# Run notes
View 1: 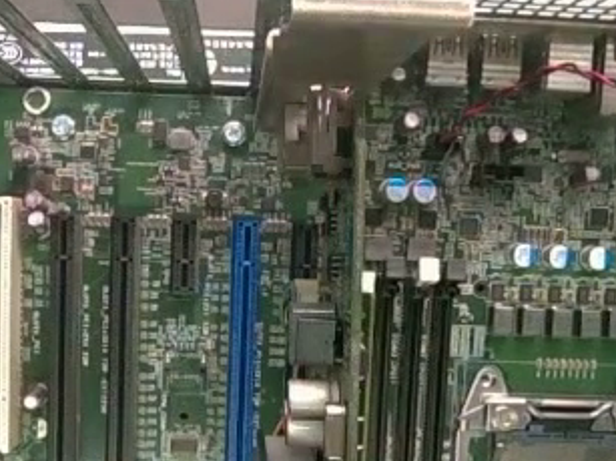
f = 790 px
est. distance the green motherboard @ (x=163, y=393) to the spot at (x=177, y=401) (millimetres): 6
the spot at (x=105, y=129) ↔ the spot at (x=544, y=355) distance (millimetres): 173
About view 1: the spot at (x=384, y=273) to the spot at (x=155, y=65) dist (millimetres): 99
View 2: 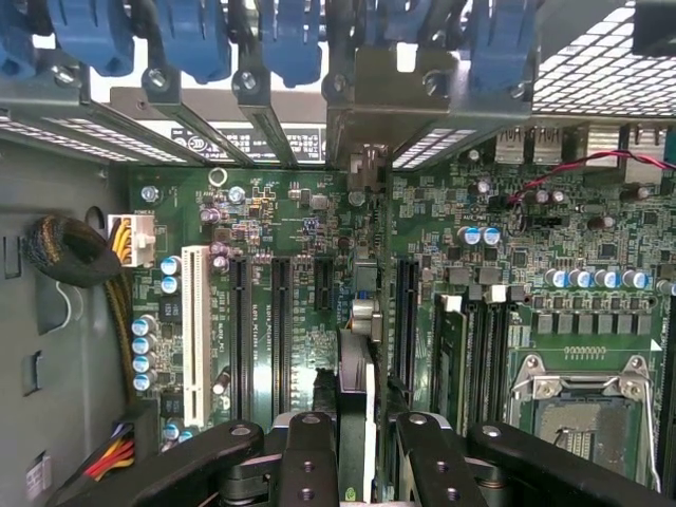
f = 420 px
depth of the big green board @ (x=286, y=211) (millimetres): 204
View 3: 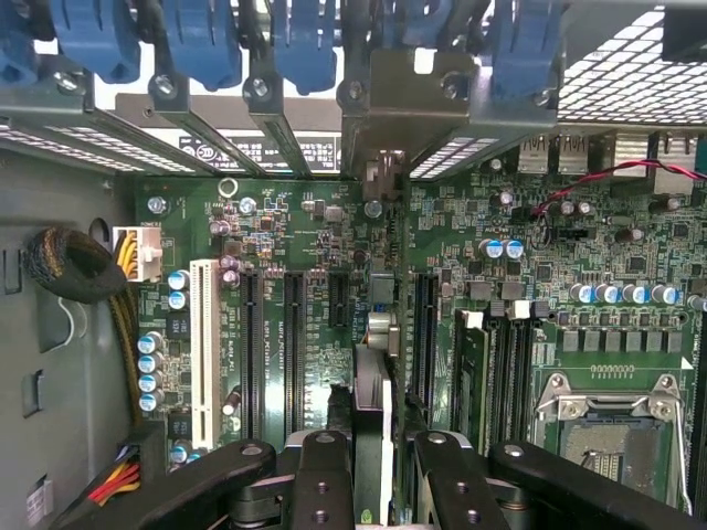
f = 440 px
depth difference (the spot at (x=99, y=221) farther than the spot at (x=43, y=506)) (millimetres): 32
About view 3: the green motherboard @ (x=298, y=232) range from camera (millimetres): 204
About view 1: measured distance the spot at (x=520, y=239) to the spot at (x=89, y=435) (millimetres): 166
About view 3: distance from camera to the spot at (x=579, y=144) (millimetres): 187
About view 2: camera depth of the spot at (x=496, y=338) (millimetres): 207
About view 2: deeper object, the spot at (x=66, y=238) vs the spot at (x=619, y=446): spot at (x=619, y=446)
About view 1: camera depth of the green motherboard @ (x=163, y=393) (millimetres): 270
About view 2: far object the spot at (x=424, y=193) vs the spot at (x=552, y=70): spot at (x=424, y=193)
